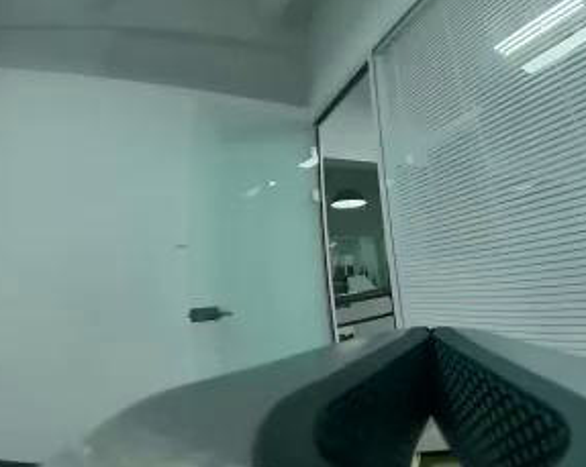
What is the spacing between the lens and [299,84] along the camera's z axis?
8.171 feet

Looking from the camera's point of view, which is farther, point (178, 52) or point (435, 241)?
point (178, 52)

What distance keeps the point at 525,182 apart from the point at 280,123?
195.8 cm

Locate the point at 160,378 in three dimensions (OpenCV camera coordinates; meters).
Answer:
(-0.817, 0.858, 1.905)

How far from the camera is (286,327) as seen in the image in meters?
2.148

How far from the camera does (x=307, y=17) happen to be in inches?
101.60

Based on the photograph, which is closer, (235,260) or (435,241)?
(435,241)

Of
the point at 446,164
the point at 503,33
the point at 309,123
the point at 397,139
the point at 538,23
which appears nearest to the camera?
the point at 538,23

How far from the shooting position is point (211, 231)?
2125 millimetres

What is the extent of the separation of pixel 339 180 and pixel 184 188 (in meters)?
1.671

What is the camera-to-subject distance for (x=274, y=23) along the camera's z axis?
2.532 meters

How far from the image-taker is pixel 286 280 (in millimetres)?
2203

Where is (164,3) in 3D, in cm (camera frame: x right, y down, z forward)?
(-125.7, -183.7, 229.2)

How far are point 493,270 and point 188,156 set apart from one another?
78.00 inches

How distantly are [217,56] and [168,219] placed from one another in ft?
4.364

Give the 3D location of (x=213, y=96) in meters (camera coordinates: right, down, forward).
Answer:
(-0.645, -0.984, 2.276)

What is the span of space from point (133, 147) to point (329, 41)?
62.96 inches

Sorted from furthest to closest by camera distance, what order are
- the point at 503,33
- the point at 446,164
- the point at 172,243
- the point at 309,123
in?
the point at 309,123 > the point at 172,243 > the point at 446,164 > the point at 503,33

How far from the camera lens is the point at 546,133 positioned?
66.0cm

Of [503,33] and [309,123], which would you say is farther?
[309,123]

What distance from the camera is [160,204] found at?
207.3 cm

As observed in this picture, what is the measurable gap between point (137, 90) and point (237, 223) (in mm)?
1194

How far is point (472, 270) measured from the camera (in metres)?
0.995
